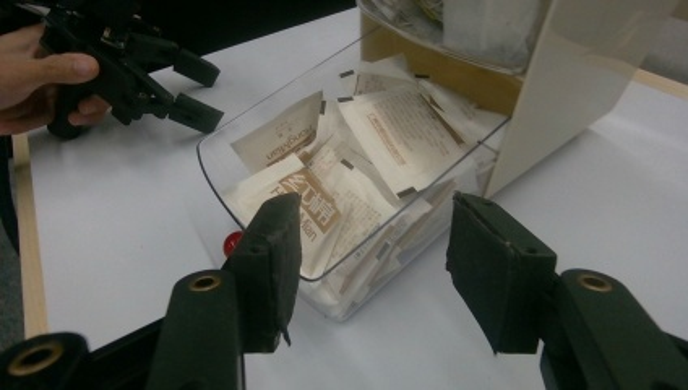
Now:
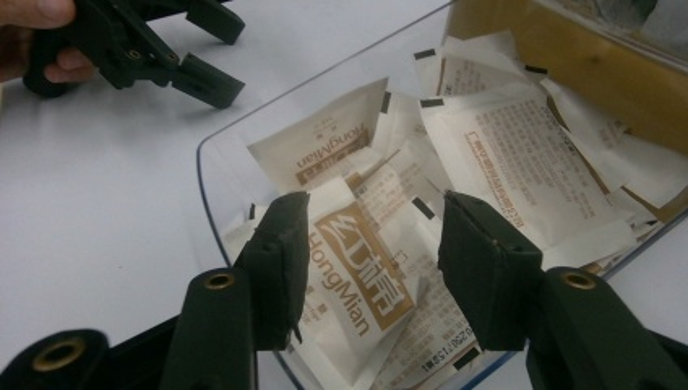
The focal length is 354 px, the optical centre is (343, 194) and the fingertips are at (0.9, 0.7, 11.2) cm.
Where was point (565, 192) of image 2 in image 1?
[430, 142]
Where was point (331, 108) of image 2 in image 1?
[286, 114]
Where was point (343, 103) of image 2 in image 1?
[293, 110]
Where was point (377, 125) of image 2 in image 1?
[318, 123]
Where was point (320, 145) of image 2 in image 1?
[282, 142]
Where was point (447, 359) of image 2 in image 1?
[367, 249]
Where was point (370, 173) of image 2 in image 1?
[315, 151]
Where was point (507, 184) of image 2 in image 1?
[395, 141]
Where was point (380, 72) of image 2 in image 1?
[317, 87]
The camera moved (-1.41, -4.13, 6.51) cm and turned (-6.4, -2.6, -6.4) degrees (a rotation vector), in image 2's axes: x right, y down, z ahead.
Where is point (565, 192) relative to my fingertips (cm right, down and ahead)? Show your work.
In image 1: (430, 142)
Lens distortion: small
Without the rotation = (430, 142) rotated by (6.4, 2.6, 6.4) degrees = (457, 111)
Disparity in x = 457 - 565 = -108 px
Pixels from centre = 457 - 343 = 114 px
Depth = (focal length * move right - pixels from centre * move ahead) / disparity = (354 * (-1.41) - 114 * 6.51) / (-108) = (-499.14 - 742.14) / (-108) = -1241.28 / (-108) = 11.5 cm
Right of the camera = (x - centre x) * depth / focal length = (565 - 343) * 11.5 / 354 = 7.2 cm
Down from the camera = (y - centre y) * depth / focal length = (192 - 194) * 11.5 / 354 = -0.1 cm
From the fingertips = (right, down, depth) - fingertips = (7.2, -0.1, 11.5) - (0.9, 0.7, 11.2) = (6.3, -0.8, 0.3) cm
Between the fingers? no
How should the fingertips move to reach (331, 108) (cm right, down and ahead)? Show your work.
In image 1: (286, 114)
Lens distortion: small
Without the rotation = (286, 114) rotated by (6.4, 2.6, 6.4) degrees = (312, 67)
Disparity in y = 67 - 108 = -41 px
Pixels from centre = 67 - 194 = -127 px
Depth = (focal length * move down - pixels from centre * move ahead) / disparity = (354 * (-4.13) - (-127) * 6.51) / (-41) = (-1462.02 - (-826.77)) / (-41) = -635.25 / (-41) = 15.5 cm
Right of the camera = (x - centre x) * depth / focal length = (331 - 343) * 15.5 / 354 = -0.5 cm
Down from the camera = (y - centre y) * depth / focal length = (108 - 194) * 15.5 / 354 = -3.8 cm
From the fingertips = (right, down, depth) - fingertips = (-0.5, -3.8, 15.5) - (0.9, 0.7, 11.2) = (-1.4, -4.5, 4.3) cm
Between the fingers? no
